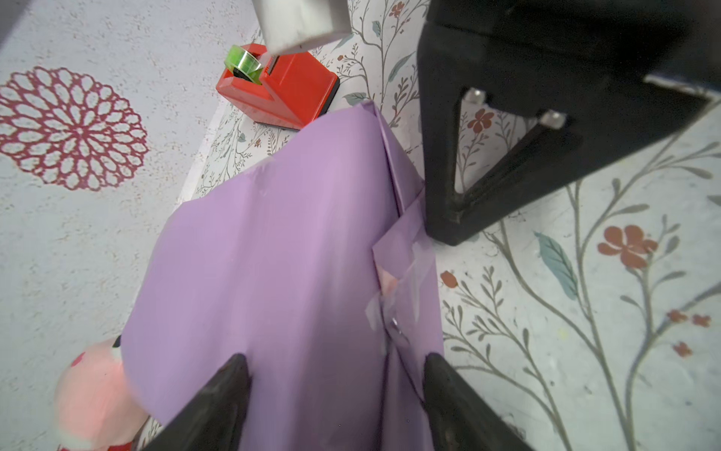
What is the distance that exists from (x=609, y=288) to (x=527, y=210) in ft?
0.133

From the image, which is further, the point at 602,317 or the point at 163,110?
the point at 163,110

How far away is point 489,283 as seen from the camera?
0.398 feet

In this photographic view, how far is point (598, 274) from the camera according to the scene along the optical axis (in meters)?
0.099

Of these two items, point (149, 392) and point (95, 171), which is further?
point (95, 171)

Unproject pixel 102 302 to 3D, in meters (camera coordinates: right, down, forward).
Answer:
(-0.382, 0.121, 0.408)

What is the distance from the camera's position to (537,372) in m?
0.101

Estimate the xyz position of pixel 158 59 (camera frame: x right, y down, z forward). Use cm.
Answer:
(-33.6, -28.6, 47.0)

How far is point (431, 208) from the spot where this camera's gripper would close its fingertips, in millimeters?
72

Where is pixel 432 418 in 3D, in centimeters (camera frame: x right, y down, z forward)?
(3.2, 6.3, 8.7)

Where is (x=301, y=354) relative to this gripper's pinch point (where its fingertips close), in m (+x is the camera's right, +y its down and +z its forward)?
(-0.011, -0.013, -0.017)

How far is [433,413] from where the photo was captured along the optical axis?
3.38 inches

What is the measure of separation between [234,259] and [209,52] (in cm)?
58.1

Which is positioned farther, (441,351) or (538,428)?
(441,351)

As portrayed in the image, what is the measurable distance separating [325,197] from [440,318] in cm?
8.8

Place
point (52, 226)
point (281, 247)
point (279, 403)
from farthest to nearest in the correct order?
point (52, 226) > point (281, 247) > point (279, 403)

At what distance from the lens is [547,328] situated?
0.338ft

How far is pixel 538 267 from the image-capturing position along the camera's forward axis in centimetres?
11.2

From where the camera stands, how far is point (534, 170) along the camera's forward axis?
0.082m

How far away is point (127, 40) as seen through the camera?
1.432ft

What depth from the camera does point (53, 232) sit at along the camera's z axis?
0.370 m

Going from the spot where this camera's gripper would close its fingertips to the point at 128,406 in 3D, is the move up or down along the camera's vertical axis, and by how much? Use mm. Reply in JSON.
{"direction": "down", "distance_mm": 125}

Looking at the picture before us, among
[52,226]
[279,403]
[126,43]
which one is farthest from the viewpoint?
[126,43]

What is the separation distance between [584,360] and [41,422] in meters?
0.620

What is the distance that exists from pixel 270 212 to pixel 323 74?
181mm

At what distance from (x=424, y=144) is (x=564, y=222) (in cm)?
7.5

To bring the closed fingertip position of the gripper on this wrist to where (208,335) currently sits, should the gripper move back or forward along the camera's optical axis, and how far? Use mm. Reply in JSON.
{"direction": "forward", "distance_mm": 26}
